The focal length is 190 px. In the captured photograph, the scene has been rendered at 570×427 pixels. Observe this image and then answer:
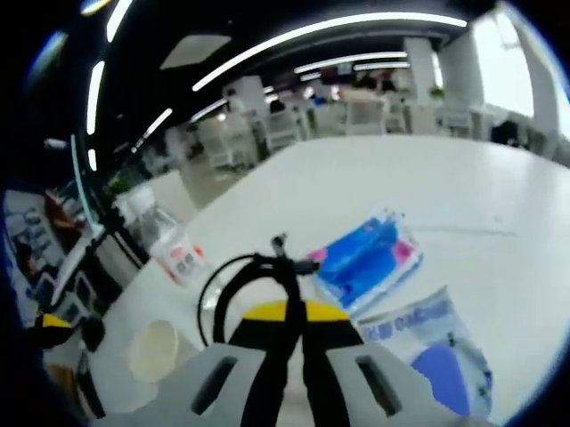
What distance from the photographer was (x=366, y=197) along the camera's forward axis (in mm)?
347

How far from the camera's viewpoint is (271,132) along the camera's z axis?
257.7 centimetres

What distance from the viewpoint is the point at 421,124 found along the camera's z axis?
2.047 meters

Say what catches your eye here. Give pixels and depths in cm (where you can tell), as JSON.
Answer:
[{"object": "blue tissue pack", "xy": [364, 258], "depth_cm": 20.5}, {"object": "white table", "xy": [356, 178], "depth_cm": 42.2}, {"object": "coiled black cable", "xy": [224, 296]}, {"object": "wipes packet", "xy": [431, 351]}]

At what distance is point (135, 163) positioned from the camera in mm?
3440

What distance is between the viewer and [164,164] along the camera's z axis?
3.989 metres

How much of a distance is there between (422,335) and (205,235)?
0.429 metres

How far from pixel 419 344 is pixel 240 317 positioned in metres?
0.204

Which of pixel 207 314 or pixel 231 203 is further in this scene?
pixel 231 203

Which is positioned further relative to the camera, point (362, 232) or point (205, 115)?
point (205, 115)

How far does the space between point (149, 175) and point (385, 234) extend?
541.4 cm

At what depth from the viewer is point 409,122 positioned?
213.0cm

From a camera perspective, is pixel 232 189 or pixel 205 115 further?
pixel 205 115

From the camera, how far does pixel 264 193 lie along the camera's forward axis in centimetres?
48.5

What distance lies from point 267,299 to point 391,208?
0.248 m

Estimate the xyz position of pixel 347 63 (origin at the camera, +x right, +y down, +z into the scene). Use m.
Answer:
(0.866, -2.473, 2.201)

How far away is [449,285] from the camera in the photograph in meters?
0.155

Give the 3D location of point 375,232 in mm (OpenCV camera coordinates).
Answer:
(99, 19, 214)
